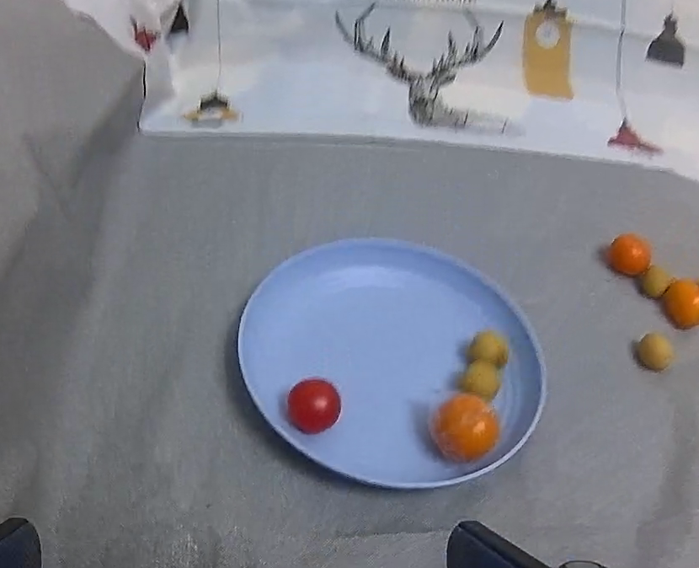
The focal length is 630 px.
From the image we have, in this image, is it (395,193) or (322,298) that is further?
(395,193)

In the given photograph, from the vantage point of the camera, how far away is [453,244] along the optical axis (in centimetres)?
51.3

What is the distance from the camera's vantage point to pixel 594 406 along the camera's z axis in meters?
0.406

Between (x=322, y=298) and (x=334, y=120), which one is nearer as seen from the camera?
(x=322, y=298)

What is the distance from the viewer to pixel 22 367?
313 mm

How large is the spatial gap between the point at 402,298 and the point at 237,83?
0.363 metres

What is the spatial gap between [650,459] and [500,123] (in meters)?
0.408

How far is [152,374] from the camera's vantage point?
14.92 inches

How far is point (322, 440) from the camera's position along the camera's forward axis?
1.173ft

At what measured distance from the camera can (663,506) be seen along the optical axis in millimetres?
351

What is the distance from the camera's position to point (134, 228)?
0.481 meters

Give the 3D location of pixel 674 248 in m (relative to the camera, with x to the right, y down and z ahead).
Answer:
(0.317, -0.044, 0.549)

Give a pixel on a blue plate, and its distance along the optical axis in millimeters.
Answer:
[391,284], 454 millimeters

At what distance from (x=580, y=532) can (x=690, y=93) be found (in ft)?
2.057

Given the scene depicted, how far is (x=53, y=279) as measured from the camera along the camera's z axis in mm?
359

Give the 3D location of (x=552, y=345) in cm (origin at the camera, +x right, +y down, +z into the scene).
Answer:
(15.0, 4.1, 44.2)

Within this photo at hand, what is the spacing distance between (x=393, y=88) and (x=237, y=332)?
1.305 ft

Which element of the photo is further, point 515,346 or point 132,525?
point 515,346

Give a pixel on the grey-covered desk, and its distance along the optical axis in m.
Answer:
[132, 334], 0.402 m

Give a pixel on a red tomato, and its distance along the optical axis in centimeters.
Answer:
(315,404), 35.2 centimeters
